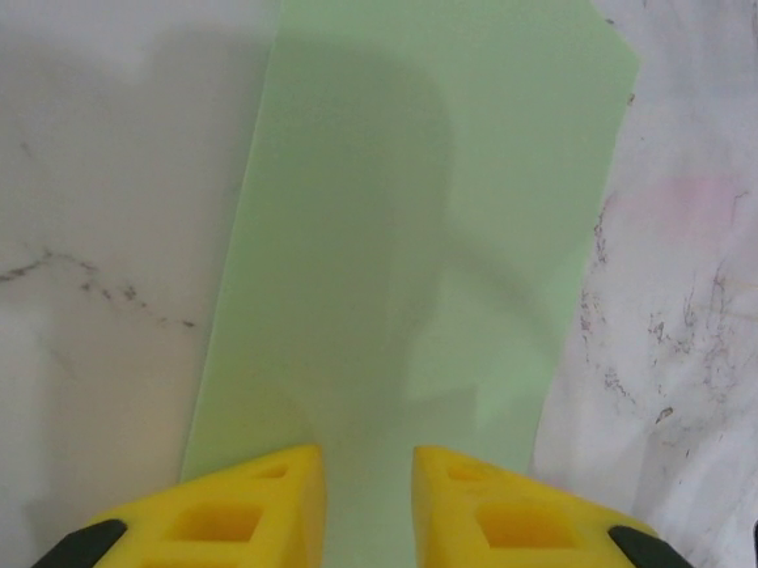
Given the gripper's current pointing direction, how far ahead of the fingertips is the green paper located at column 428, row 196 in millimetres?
The green paper located at column 428, row 196: 25 mm.
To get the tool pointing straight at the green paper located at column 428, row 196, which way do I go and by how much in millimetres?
Just 11 mm right and 45 mm up.
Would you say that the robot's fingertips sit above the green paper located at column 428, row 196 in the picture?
No.
